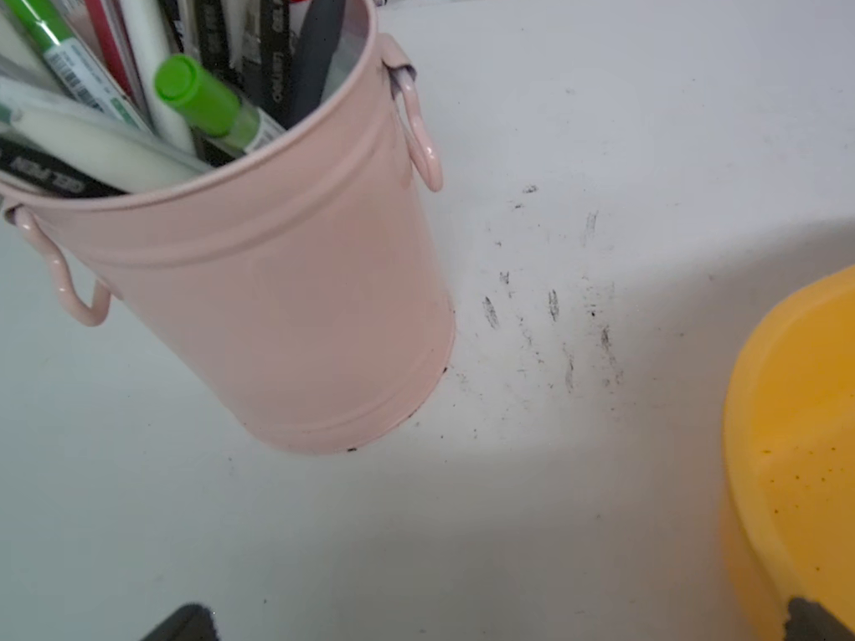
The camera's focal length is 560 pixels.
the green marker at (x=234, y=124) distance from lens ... 105 mm
